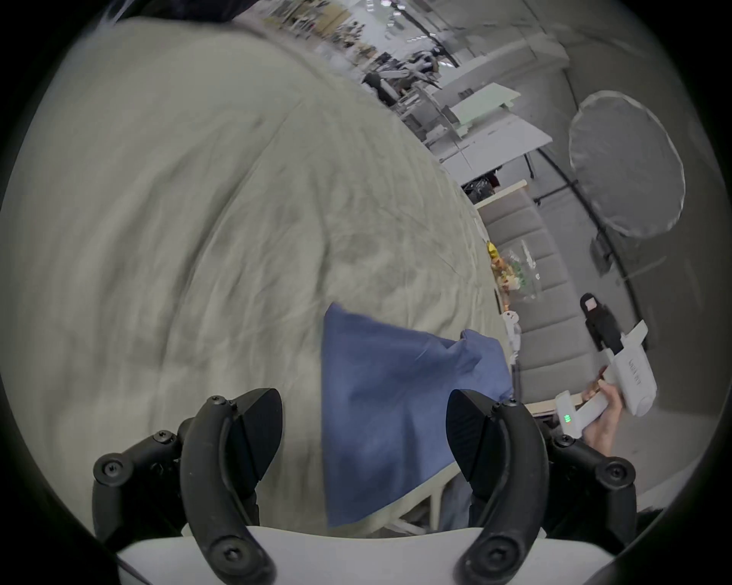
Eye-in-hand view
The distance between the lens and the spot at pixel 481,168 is 2309 mm.
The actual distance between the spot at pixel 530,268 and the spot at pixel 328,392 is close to 871 mm.
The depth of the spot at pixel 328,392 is 143 mm.
